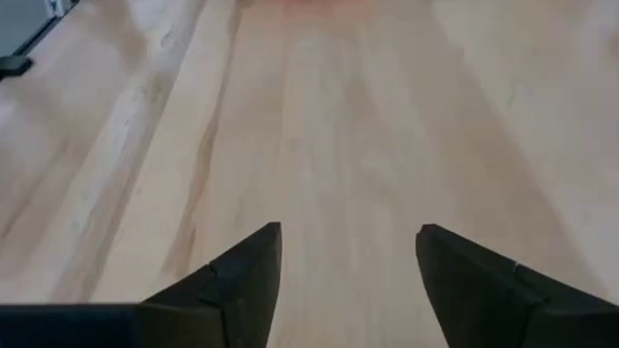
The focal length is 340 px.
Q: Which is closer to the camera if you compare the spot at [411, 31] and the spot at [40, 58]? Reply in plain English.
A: In this photo, of the spot at [411, 31] and the spot at [40, 58], the one closer to the camera is the spot at [411, 31].
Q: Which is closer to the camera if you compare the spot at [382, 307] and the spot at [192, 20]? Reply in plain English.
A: In this photo, of the spot at [382, 307] and the spot at [192, 20], the one closer to the camera is the spot at [382, 307].
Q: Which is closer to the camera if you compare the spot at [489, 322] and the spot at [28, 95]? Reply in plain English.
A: In this photo, of the spot at [489, 322] and the spot at [28, 95], the one closer to the camera is the spot at [489, 322].
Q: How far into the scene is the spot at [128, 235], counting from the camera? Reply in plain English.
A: The estimated depth of the spot at [128, 235] from the camera is 0.191 m.
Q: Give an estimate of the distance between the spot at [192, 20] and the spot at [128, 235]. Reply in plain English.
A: The estimated distance from the spot at [128, 235] to the spot at [192, 20] is 0.268 m.
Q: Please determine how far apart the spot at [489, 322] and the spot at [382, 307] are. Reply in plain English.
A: The spot at [489, 322] and the spot at [382, 307] sit about 0.084 m from each other.
